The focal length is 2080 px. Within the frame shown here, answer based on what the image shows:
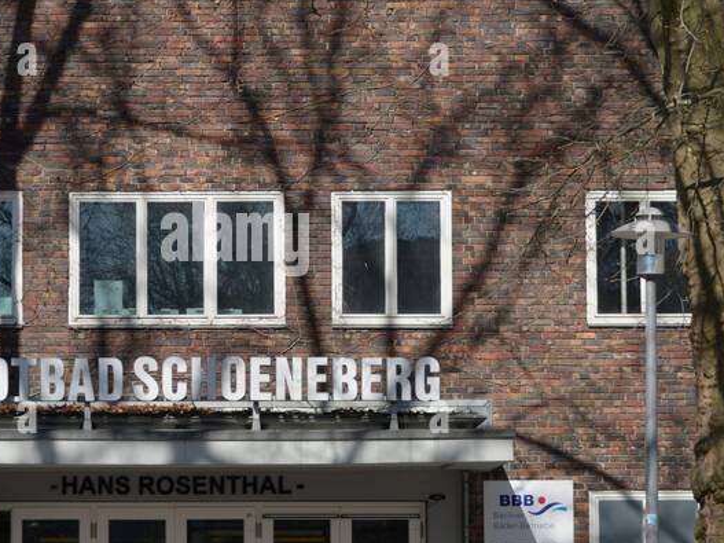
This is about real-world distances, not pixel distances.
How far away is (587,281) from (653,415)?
625 centimetres

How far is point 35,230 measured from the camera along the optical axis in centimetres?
2263

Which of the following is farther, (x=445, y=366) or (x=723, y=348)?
(x=445, y=366)

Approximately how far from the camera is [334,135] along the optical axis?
903 inches

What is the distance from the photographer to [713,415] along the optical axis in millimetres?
18598

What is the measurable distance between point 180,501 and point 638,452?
197 inches

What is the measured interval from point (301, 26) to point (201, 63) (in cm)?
119

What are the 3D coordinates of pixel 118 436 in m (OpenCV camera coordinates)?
(-2.43, 1.65, 20.66)

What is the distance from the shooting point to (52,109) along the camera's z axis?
22755 mm

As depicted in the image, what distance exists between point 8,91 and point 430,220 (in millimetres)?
4860

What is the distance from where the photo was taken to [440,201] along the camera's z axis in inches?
904

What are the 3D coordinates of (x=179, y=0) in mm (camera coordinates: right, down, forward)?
(-2023, -2997, 22967)

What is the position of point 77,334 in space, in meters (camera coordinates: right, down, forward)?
(-3.10, 0.69, 22.53)

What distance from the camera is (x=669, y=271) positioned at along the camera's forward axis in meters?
23.3

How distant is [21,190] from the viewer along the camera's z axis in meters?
22.6

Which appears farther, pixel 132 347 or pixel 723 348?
pixel 132 347

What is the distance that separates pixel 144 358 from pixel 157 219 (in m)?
1.57

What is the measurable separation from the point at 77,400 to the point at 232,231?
2.59 m

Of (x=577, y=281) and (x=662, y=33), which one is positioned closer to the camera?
(x=662, y=33)

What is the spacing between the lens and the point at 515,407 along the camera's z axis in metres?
22.7

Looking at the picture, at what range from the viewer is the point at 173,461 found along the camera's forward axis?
20647mm
